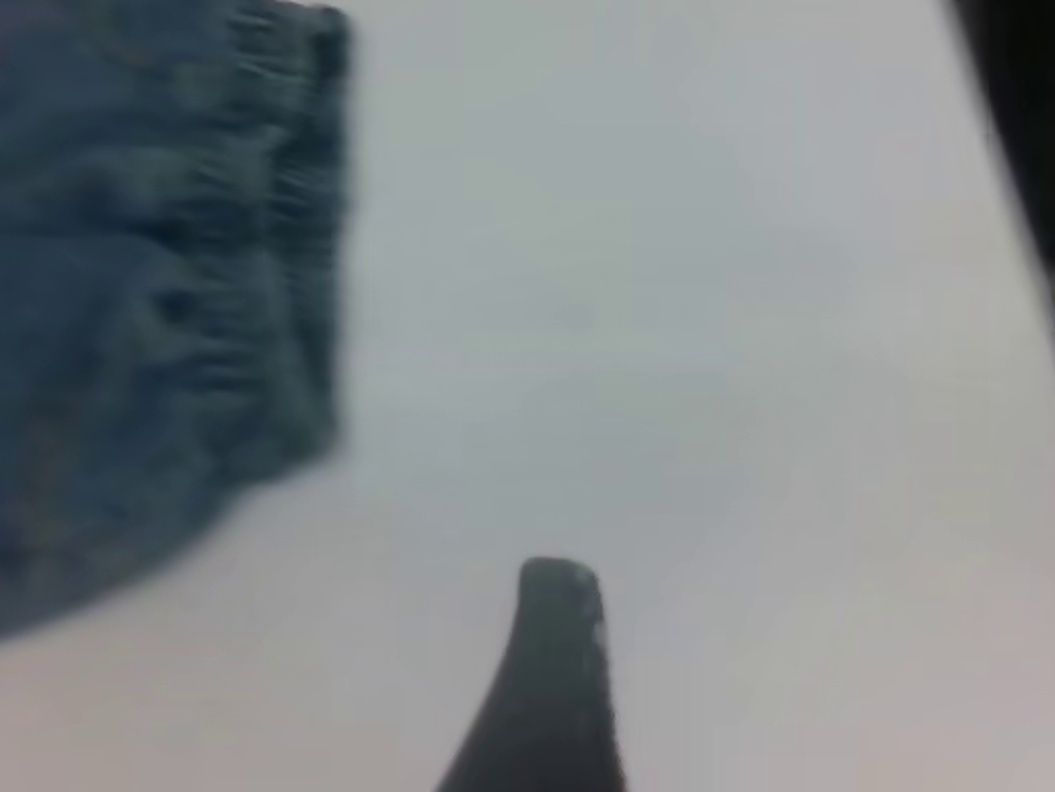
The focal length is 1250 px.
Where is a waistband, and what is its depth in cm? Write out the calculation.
Pixel: (290, 217)
Edges: (165, 222), (338, 231)
Span in pixels = √((338 − 165)² + (231 − 222)²) = 173 px
Actual span ≈ 7.7 cm
Depth = focal length × actual span ÷ span in pixels = 1250 × 7.7 ÷ 173 = 55.6 cm
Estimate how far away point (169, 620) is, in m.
0.48
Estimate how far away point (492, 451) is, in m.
0.49
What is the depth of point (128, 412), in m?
0.52
